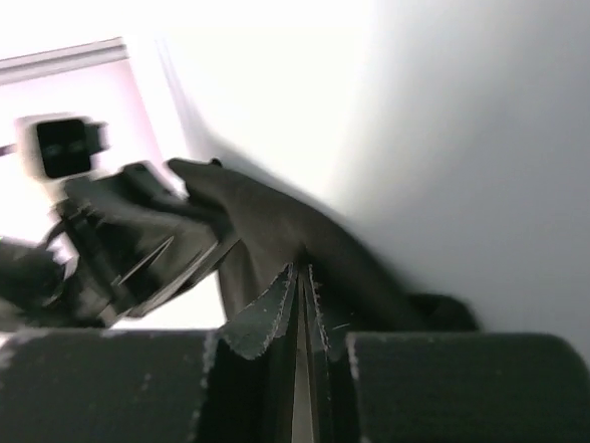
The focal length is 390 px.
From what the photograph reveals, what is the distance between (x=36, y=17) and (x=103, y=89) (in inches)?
9.70

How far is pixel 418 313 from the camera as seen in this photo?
12.3cm

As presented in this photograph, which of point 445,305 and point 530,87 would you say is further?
point 445,305

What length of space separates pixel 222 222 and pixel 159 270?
0.187ft

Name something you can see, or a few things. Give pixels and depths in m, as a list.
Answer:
- cloth (278, 224): 0.201 m

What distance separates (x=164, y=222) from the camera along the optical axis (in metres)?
0.25

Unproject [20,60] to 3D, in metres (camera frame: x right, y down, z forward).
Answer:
(-0.404, -0.237, 0.565)

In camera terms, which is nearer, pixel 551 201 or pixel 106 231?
pixel 551 201

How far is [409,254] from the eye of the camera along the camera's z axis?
126mm

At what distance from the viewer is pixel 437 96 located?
96 millimetres

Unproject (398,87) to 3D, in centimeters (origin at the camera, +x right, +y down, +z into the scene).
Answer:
(2.9, -3.7, 10.8)

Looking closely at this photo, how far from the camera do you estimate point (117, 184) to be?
0.29 meters

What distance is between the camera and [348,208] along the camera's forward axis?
0.505 feet

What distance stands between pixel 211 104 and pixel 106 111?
1.702ft

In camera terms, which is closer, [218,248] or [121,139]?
[218,248]

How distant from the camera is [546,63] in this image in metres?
0.07

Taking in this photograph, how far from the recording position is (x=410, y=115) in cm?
10.7

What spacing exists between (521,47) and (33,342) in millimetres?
92
